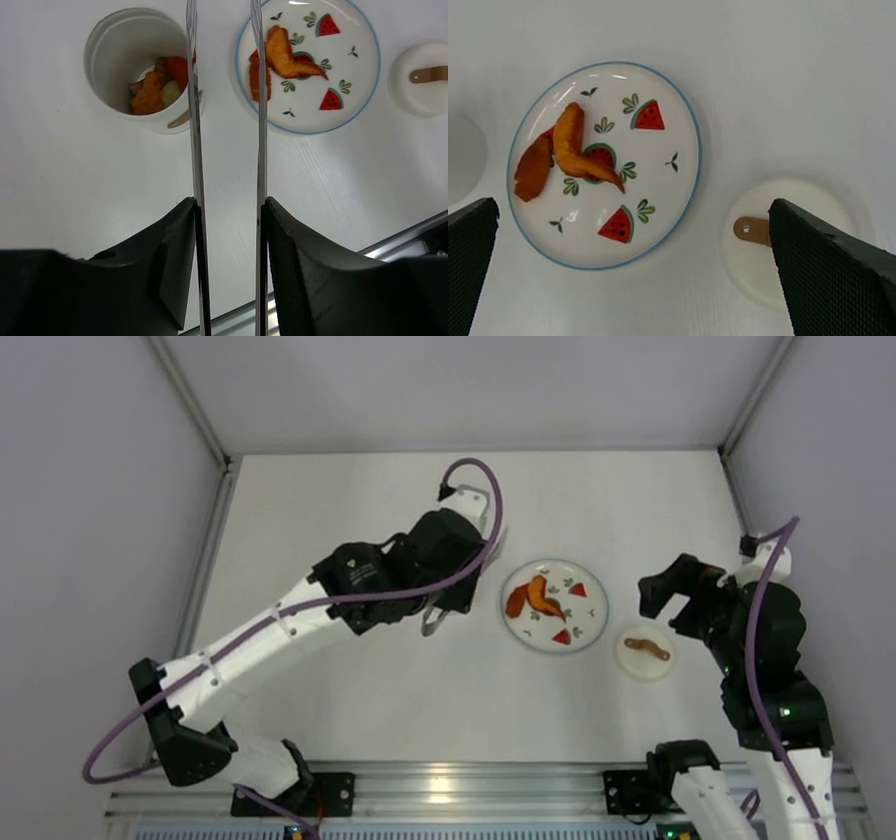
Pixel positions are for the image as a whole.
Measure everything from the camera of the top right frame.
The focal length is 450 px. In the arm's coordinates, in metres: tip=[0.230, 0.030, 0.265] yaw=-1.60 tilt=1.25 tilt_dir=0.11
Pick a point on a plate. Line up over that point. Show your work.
Plate: pixel (670, 209)
Spot straight below the gripper: (741, 264)
Error right in the image ≈ -0.061 m
Error up in the image ≈ 0.050 m
Image right, in the arm's axes = (cos(yaw), sin(yaw)) = (cos(-1.60), sin(-1.60)) = (-0.029, -1.000)
Image up, in the arm's axes = (-sin(yaw), cos(yaw)) = (1.000, -0.029)
Move = error right × image right + error up × image up = -0.061 × (-0.029, -1.000) + 0.050 × (1.000, -0.029) = (0.052, 0.060) m
Target = tip + move = (0.230, 0.030) + (0.052, 0.060) = (0.282, 0.090) m
Length of the move = √(0.052² + 0.060²) = 0.079 m
Lined up already (within 0.02 m)? 0.079 ≥ 0.02, so no
